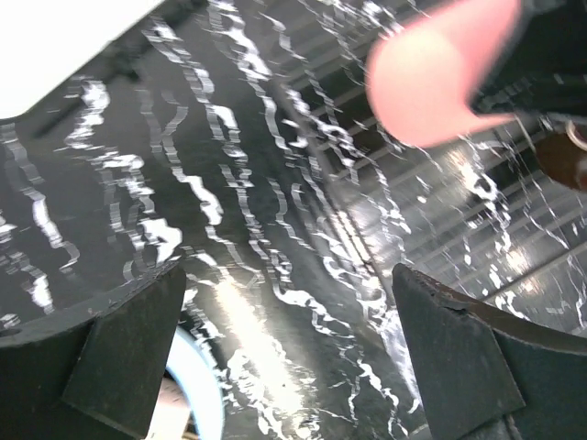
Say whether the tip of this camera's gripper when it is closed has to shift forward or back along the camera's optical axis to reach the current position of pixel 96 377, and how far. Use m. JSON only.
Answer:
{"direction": "back", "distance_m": 0.068}

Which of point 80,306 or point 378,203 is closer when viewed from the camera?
point 80,306

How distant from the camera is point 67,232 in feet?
1.106

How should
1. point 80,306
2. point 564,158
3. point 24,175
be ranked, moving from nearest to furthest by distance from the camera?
point 80,306 < point 564,158 < point 24,175

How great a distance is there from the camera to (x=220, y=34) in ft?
1.147

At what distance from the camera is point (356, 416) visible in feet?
1.137

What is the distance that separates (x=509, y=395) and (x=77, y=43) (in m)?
0.383

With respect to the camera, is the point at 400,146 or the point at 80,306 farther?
the point at 400,146

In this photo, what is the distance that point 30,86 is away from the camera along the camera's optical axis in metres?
0.308

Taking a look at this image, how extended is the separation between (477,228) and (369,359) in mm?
170

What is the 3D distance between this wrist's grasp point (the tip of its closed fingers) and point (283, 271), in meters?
0.199

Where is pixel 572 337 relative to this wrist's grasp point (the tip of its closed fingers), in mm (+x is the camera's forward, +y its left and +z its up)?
(-73, -62, -5)

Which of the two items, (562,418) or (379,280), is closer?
(562,418)

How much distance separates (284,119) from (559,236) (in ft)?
0.994

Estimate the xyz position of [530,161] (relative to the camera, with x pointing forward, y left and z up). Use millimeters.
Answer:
(362, -241, 63)

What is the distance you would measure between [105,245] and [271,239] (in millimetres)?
158

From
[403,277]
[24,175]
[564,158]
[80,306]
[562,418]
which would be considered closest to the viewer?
[562,418]

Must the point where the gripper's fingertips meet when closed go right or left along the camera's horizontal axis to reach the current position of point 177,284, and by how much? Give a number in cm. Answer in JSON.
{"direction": "left", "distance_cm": 4.4}

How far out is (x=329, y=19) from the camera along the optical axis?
0.356 m

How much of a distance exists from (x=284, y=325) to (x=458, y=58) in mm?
263

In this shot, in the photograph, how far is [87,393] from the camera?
7.8 cm

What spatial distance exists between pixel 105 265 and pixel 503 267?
390mm

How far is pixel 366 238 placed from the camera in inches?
13.84

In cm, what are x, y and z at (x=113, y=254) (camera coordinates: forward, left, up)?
(33.9, 17.3, -2.9)

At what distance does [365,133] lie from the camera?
0.354 metres

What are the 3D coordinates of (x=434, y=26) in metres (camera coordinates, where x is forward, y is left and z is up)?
(0.191, -0.075, 0.107)

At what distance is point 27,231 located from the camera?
335mm
